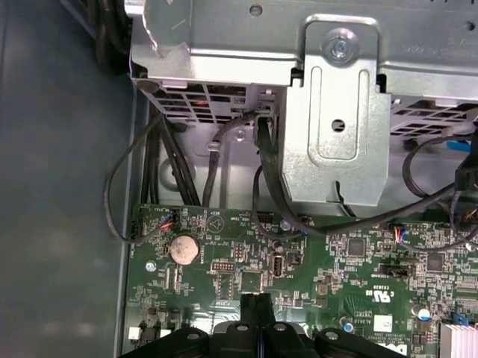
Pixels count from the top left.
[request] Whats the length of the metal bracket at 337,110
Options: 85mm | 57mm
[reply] 85mm
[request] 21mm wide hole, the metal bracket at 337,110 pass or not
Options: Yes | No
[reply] No
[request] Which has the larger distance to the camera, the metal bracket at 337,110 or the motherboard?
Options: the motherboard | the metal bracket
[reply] the motherboard
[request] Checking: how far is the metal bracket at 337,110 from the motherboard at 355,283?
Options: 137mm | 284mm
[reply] 137mm
